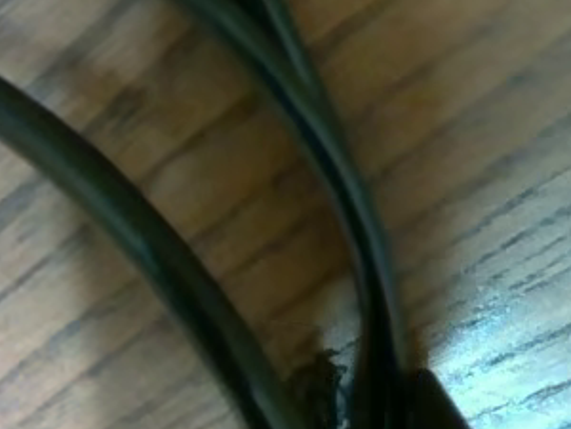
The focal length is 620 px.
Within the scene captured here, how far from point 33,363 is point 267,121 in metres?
0.054

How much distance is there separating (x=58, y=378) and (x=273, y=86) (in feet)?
0.196

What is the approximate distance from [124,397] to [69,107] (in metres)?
0.047

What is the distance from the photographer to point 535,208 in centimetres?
8.3

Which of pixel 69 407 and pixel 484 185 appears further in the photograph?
pixel 69 407

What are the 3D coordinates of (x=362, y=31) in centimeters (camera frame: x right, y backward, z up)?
(1.0, -7.6, 2.3)

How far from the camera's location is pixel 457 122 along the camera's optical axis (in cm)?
7.9

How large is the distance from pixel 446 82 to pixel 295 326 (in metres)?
0.043

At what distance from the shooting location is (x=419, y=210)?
3.34 inches

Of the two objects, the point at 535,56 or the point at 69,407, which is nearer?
the point at 535,56

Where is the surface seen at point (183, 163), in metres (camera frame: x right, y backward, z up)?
(-0.013, -0.086, 0.007)

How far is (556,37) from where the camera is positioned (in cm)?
7.3

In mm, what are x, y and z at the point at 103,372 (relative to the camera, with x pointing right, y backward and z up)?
(-27, -102, -24)

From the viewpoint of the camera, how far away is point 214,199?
0.287ft

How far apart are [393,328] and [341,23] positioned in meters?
0.042

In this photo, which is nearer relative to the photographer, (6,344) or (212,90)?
(212,90)

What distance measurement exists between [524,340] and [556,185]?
26 mm

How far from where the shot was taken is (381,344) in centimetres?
8.7

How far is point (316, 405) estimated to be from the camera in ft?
0.260

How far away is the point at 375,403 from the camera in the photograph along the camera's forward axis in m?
0.090

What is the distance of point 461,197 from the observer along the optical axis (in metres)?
0.083
